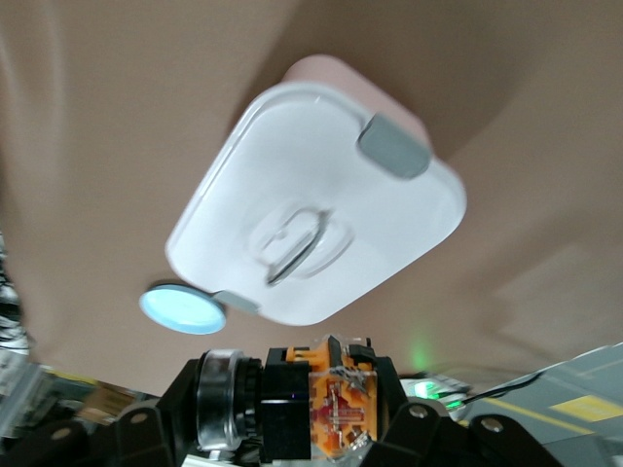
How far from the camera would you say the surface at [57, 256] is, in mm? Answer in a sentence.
Seen from the camera, the surface at [57, 256] lies at a depth of 765 millimetres.
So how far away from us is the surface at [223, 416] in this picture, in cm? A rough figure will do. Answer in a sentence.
The distance from the camera to the surface at [223, 416] is 13 centimetres.
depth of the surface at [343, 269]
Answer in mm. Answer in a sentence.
The surface at [343, 269] lies at roughly 449 millimetres from the camera.
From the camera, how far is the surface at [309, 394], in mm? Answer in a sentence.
The surface at [309, 394] is at a depth of 128 millimetres.
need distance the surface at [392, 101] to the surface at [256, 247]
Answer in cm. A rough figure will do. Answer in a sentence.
The 3D distance between the surface at [392, 101] and the surface at [256, 247] comes to 23 centimetres.
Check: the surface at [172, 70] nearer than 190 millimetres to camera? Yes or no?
No
